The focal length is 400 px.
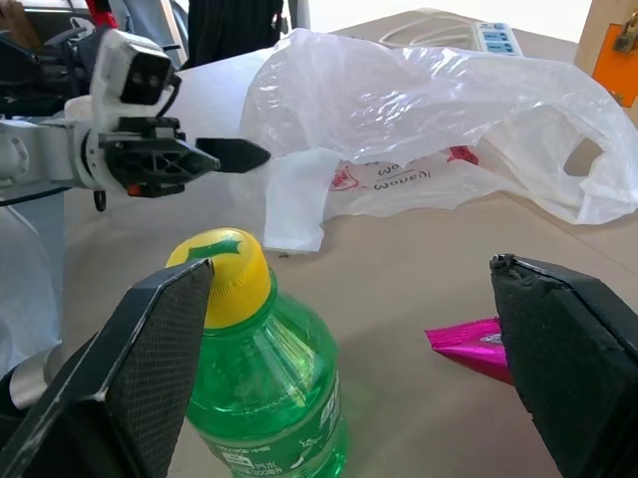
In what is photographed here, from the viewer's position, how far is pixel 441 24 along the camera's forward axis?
2.476 feet

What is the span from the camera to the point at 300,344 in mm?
135

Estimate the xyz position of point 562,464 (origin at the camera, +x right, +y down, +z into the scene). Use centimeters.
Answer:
(4.5, 4.1, 7.0)

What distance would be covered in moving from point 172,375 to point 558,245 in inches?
12.61

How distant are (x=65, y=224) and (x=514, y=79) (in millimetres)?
454

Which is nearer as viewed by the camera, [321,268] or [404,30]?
[321,268]

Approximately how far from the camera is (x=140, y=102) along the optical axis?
0.992 ft

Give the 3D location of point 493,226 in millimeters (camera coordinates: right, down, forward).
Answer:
(152, -10, 329)

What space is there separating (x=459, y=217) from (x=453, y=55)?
0.467 feet

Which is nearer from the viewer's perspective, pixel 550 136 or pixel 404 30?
pixel 550 136

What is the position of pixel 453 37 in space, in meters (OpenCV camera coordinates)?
(0.246, -0.356, 0.685)

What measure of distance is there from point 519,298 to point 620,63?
44.6 cm

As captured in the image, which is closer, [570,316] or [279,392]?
[570,316]

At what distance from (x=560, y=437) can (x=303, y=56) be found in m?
0.368

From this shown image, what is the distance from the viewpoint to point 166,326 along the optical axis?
0.237 ft

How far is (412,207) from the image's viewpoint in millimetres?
356

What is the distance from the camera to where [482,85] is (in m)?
0.322

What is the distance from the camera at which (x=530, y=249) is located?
1.002ft

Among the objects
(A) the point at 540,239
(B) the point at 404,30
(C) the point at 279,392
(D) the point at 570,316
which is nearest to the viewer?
(D) the point at 570,316

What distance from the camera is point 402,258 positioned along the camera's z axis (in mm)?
312

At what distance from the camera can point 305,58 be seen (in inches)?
14.48

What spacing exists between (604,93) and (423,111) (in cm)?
13.5

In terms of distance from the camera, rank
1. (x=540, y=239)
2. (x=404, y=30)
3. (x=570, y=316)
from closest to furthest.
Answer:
1. (x=570, y=316)
2. (x=540, y=239)
3. (x=404, y=30)
